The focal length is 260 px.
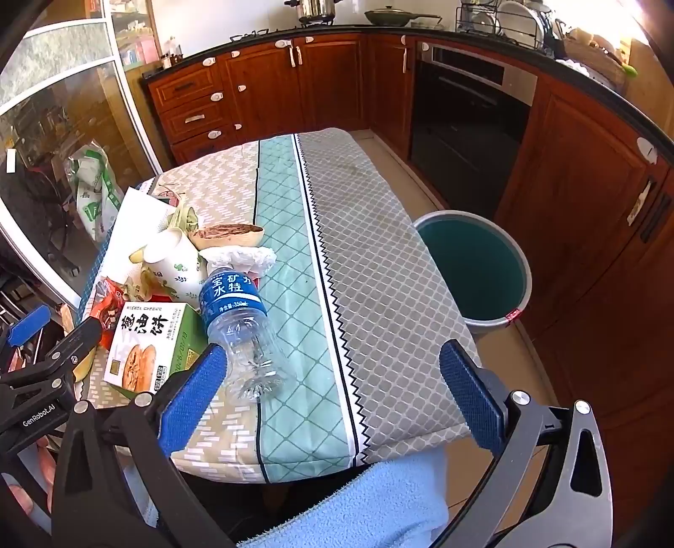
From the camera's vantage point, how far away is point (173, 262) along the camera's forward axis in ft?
0.742

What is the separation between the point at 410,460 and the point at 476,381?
202 millimetres

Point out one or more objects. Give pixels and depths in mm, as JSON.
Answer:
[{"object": "built-in oven", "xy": [471, 113], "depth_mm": 608}, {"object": "bottle", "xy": [239, 326], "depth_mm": 205}]

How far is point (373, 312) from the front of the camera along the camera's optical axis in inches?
10.59

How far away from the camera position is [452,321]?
0.252 meters

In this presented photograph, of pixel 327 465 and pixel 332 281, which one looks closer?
pixel 327 465

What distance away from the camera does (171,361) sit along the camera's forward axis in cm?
18.2

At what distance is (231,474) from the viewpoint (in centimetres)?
17.5

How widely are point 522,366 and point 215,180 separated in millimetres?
984

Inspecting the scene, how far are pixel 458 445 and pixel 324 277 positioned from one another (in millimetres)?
634

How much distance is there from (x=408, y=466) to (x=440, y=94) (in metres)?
1.021

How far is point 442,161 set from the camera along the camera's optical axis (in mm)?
881

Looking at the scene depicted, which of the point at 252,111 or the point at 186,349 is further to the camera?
the point at 252,111

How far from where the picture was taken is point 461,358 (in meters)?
0.090

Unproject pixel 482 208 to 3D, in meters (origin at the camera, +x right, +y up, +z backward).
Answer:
(0.490, 0.208, -0.732)

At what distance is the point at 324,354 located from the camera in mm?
246

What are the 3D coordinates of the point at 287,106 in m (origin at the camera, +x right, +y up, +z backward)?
(-0.261, 0.939, -1.241)

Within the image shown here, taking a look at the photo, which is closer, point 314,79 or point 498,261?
point 498,261
